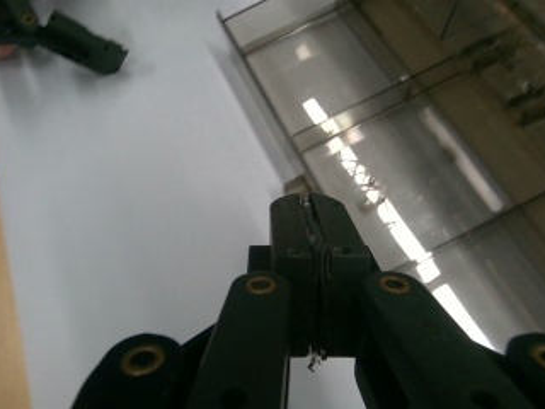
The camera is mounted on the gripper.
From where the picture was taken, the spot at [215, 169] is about 0.19 metres away.
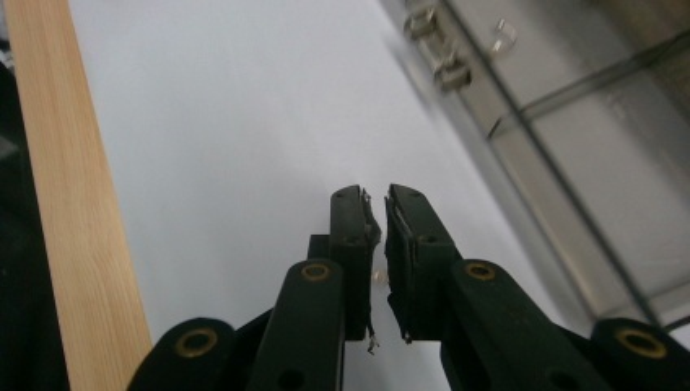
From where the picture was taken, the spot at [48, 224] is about 0.17 metres away.
